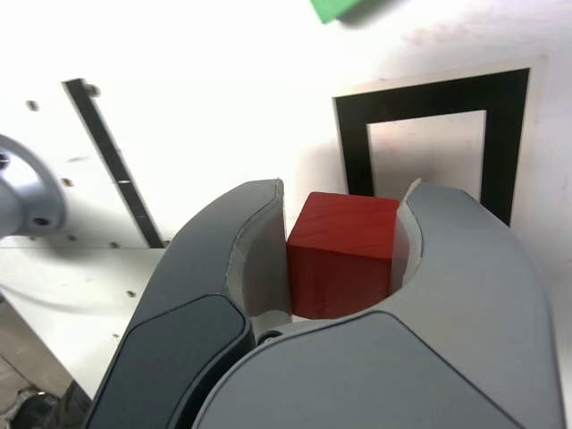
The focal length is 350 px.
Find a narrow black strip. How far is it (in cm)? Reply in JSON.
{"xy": [86, 109], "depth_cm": 25.5}
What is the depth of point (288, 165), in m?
0.234
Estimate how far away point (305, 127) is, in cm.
21.6
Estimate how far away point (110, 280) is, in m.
0.368
